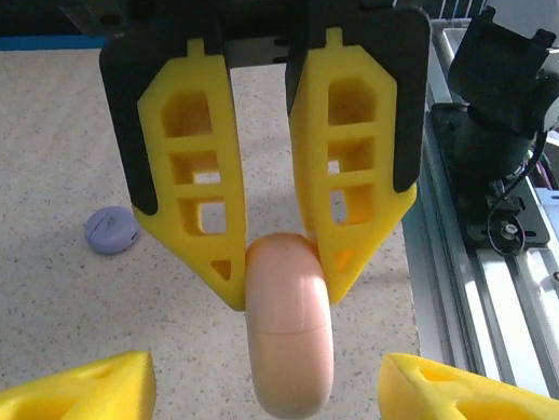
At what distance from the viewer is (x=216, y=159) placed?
0.322 feet

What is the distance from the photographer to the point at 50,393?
6.7 cm

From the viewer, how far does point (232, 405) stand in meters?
0.291

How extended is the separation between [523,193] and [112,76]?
41.0cm

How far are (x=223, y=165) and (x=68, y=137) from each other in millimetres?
474

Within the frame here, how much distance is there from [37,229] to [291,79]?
37.1 cm

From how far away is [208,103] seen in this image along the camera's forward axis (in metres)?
0.089

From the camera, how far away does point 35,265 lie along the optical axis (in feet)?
1.229

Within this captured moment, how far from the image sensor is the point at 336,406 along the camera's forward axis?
28.9 cm

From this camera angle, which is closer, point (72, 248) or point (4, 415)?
point (4, 415)

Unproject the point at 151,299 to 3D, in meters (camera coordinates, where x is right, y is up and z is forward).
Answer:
(-0.108, -0.075, 0.348)

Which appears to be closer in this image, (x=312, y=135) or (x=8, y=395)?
(x=8, y=395)

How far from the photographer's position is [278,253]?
0.098m

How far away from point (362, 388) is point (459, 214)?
0.188 m

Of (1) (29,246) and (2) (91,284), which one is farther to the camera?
(1) (29,246)

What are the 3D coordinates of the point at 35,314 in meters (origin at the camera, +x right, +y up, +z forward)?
(-0.207, -0.088, 0.341)

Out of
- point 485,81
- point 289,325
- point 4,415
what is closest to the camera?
point 4,415

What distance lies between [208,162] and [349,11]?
0.147 ft

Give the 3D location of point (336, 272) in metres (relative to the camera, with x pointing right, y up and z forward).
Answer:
(0.014, -0.015, 0.104)

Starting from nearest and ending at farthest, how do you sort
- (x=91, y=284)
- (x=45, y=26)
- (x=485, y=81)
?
(x=485, y=81) → (x=91, y=284) → (x=45, y=26)

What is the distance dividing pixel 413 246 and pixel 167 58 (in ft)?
1.103

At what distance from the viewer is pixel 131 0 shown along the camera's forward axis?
85 millimetres

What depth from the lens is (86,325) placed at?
1.094 feet
